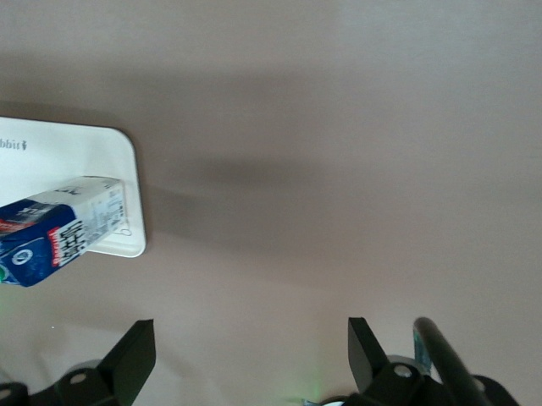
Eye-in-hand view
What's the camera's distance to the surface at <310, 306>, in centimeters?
around 53 cm

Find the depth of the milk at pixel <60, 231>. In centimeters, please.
around 38 cm

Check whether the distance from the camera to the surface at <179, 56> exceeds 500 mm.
no

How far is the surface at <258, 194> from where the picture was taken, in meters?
around 0.47 m

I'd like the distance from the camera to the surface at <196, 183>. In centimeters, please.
around 48 cm

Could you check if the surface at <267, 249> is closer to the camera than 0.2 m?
no

